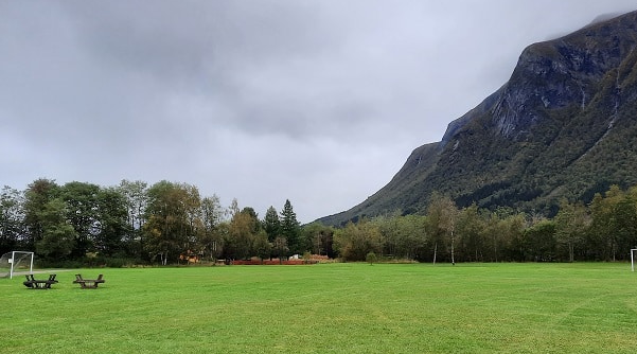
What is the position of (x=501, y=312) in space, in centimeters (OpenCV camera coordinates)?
(654, 486, 1592)

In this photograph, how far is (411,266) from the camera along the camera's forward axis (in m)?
70.0

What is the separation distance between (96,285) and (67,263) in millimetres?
52000

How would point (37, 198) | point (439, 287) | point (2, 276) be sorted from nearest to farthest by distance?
point (439, 287)
point (2, 276)
point (37, 198)

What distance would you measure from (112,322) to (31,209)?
74514 millimetres

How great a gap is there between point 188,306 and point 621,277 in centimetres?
3353

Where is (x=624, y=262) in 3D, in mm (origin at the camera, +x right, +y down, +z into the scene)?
(50991, 14375, 75636)

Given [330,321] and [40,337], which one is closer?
[40,337]

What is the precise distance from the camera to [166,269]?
5981cm

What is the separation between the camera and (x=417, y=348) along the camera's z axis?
33.6 ft

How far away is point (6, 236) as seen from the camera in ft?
239

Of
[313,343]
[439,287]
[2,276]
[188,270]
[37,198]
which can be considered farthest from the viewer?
[37,198]

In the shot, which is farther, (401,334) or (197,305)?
(197,305)

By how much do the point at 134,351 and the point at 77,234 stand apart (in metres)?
72.7

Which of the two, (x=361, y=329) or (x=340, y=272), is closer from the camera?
(x=361, y=329)

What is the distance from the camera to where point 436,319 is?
1424cm

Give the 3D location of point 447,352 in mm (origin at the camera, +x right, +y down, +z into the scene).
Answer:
(2887, 3946, 9873)

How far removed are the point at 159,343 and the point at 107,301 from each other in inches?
398

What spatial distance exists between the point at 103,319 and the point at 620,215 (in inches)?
3479

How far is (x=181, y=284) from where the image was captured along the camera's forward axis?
94.5 ft

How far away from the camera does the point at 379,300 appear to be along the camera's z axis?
64.1 feet

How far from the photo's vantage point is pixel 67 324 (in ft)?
42.6

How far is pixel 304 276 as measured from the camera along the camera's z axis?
39198mm
